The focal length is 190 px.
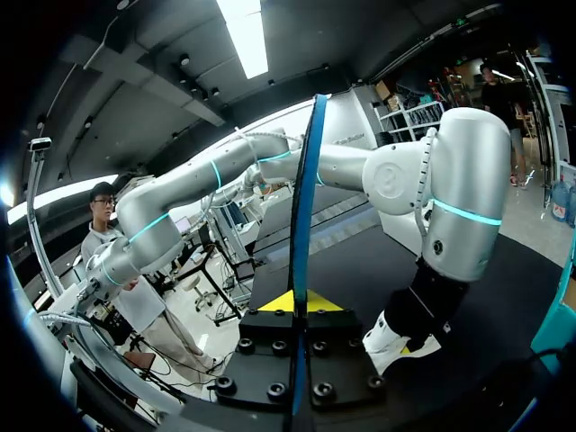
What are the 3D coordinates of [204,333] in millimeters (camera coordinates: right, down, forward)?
(-1166, 1349, 1765)

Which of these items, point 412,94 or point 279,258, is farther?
point 412,94

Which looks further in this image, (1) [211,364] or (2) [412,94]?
(2) [412,94]

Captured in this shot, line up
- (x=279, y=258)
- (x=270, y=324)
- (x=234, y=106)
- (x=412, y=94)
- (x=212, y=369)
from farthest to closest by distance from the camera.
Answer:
(x=234, y=106), (x=412, y=94), (x=212, y=369), (x=279, y=258), (x=270, y=324)

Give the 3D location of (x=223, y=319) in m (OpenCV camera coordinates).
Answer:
(-0.890, 1.126, 1.817)

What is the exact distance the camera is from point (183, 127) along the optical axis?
368.1 cm

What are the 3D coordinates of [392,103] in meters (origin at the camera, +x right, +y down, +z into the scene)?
(2.187, -2.838, 3.498)

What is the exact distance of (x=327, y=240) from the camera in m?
0.987

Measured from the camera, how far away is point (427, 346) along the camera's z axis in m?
0.283

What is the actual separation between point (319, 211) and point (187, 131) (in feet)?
15.294

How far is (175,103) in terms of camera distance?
79.47 inches

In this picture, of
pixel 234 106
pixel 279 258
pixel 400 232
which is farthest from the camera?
pixel 234 106

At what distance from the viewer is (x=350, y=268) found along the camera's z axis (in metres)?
0.692

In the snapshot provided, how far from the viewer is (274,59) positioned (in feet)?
8.851

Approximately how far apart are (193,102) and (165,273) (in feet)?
13.165

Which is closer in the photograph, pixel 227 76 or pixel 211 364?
pixel 211 364

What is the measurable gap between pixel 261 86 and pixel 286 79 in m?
0.680

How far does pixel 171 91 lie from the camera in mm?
1685

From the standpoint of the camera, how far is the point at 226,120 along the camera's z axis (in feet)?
13.266

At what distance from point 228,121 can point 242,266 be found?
12.847 ft

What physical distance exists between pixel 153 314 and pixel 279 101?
483.4cm

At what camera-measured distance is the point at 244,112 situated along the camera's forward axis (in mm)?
4029

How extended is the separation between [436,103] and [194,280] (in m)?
4.664
